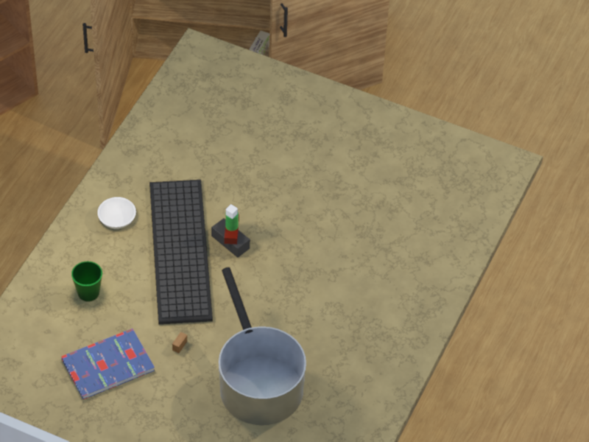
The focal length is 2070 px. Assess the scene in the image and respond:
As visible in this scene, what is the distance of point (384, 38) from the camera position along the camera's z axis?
631.9cm

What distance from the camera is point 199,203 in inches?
202.80

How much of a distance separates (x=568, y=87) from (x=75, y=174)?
1569 millimetres

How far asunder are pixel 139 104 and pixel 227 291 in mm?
644

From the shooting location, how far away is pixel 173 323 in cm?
493.2

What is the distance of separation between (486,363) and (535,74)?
1.132 m

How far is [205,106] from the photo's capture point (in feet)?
17.626

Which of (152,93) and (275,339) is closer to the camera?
(275,339)

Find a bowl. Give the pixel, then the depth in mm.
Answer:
(116,212), 5139 mm

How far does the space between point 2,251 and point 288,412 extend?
61.32 inches

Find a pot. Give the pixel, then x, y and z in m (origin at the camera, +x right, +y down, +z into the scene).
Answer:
[260,369], at (-0.080, 0.348, 4.856)

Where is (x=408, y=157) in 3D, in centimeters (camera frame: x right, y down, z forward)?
(29.0, -16.3, 528.2)

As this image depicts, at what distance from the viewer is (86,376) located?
4818 millimetres

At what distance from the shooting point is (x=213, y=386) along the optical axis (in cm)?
482.8

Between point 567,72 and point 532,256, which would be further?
point 567,72

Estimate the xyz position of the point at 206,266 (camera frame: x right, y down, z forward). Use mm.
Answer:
(-214, 110, 5030)

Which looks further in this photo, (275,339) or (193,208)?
(193,208)

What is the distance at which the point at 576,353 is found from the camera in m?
5.852

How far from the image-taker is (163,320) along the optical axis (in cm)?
492.6
